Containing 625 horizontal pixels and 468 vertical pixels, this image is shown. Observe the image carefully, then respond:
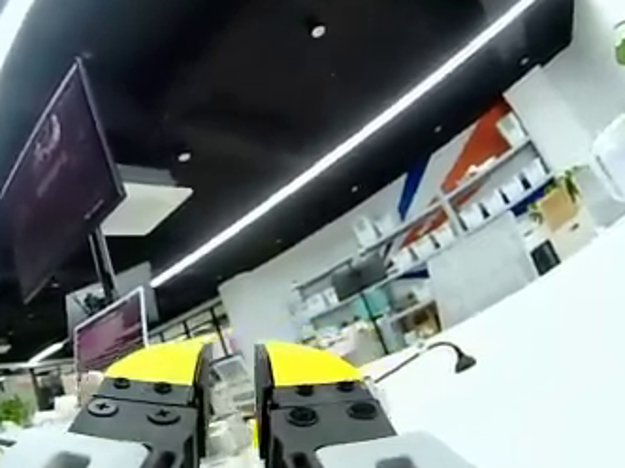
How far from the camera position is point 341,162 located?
4760 millimetres

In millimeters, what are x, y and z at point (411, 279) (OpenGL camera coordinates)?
(1421, -672, -5567)

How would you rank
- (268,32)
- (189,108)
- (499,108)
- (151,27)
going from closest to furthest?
(151,27) < (268,32) < (189,108) < (499,108)

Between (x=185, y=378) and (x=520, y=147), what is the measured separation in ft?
17.809

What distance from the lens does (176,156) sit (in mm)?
3396

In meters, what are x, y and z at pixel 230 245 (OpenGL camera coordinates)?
(-1.131, -0.167, -5.462)

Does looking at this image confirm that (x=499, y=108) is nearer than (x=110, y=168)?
No

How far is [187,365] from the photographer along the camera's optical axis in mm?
84

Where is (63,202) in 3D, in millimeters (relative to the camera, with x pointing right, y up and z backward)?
(-535, 53, -736)

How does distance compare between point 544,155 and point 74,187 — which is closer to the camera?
point 74,187

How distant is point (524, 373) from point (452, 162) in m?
5.347

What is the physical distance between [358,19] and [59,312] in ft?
17.755

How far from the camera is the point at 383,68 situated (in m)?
3.455

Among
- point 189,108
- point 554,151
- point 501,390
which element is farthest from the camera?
point 554,151

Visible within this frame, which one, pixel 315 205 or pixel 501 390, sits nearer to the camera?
pixel 501 390

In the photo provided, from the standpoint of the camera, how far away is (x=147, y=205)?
133.37 inches

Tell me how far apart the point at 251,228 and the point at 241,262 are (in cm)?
91.0

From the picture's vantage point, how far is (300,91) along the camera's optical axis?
3.303m

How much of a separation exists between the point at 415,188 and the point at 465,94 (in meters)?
1.577

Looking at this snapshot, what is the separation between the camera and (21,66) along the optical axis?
186.6cm

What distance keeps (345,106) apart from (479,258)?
8.692ft

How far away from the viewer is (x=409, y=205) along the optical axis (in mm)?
5652

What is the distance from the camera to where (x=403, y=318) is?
214.88 inches
